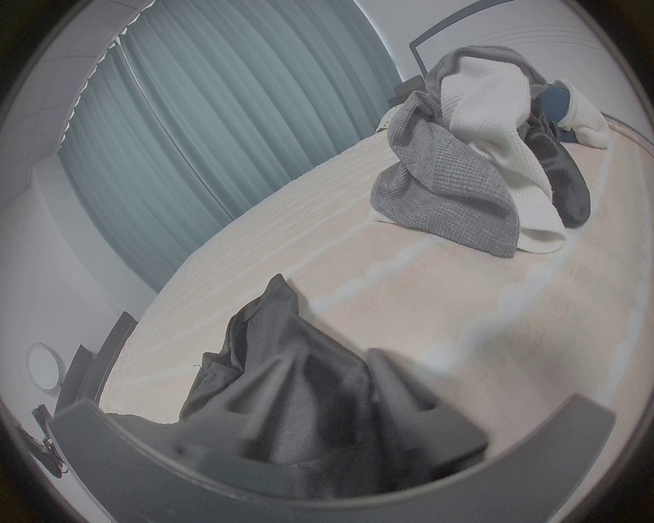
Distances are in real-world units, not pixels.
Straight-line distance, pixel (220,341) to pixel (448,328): 21.6 cm.
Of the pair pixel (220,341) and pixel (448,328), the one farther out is pixel (220,341).
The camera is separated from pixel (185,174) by 113.9 cm.
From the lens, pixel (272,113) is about 99.9 cm away.
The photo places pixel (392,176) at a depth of 17.5 cm.
